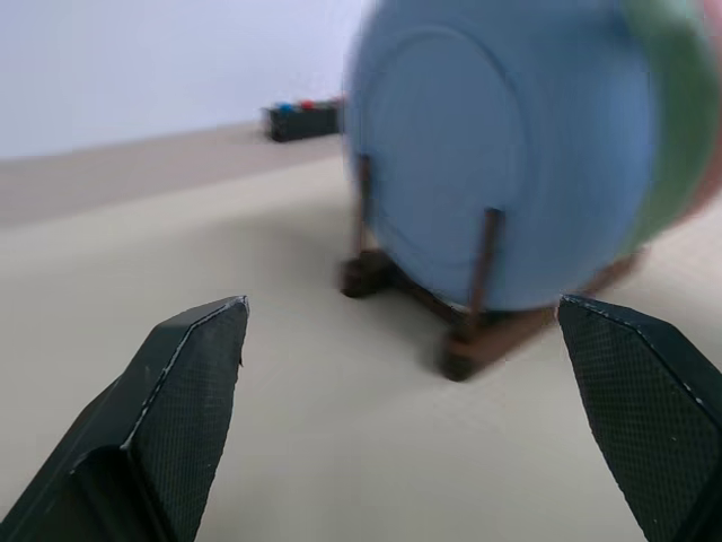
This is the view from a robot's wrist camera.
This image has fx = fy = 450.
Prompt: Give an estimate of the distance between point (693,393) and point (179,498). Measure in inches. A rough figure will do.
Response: 3 in.

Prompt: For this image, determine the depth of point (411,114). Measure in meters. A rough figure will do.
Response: 0.23 m.

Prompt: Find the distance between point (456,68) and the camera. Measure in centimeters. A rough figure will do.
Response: 20 cm.

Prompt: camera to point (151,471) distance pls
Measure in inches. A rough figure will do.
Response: 2 in.

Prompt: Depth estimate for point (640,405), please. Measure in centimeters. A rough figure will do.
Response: 7 cm.

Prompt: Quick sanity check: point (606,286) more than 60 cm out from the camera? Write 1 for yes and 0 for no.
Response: 0

